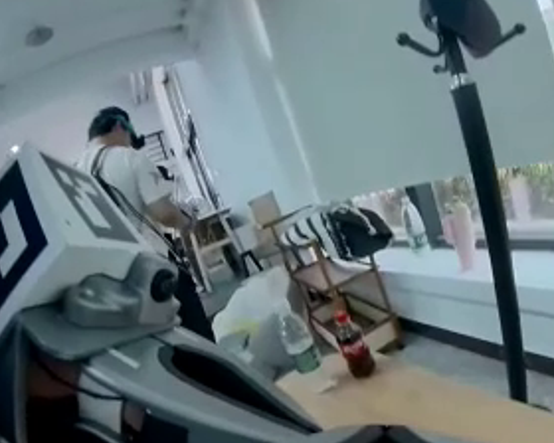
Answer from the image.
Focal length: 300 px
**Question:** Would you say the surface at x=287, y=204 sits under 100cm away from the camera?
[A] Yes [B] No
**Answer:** [B]

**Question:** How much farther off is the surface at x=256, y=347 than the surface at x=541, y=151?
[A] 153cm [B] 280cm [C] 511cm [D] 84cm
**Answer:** [D]

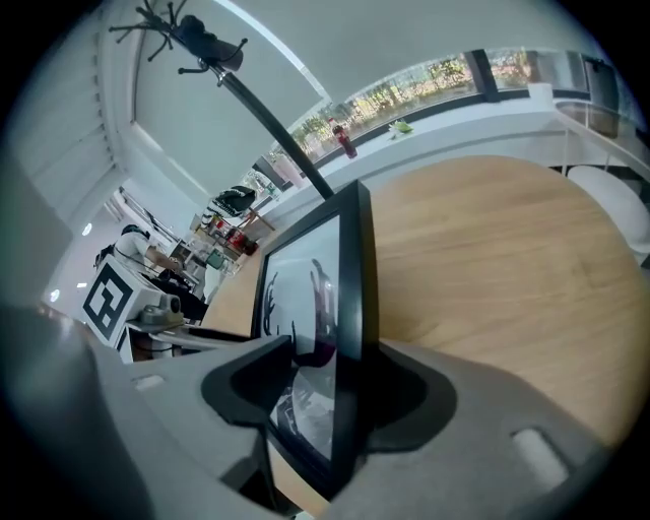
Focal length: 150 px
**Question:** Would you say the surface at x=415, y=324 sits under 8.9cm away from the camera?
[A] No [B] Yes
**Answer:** [A]

